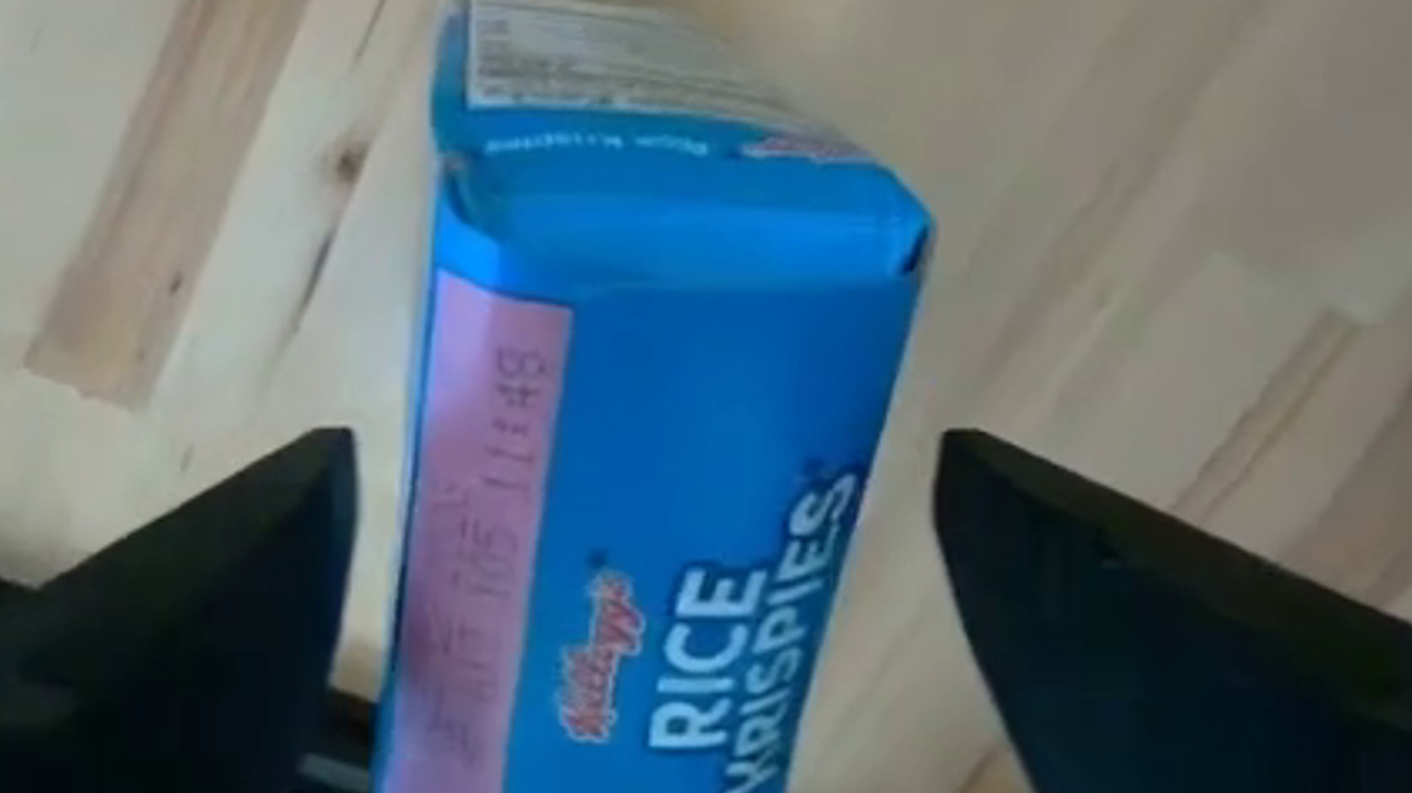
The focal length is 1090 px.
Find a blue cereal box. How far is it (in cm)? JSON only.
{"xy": [677, 255], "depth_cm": 7.8}
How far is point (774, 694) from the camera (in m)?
0.093
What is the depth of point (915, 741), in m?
0.264
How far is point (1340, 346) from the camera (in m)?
0.228
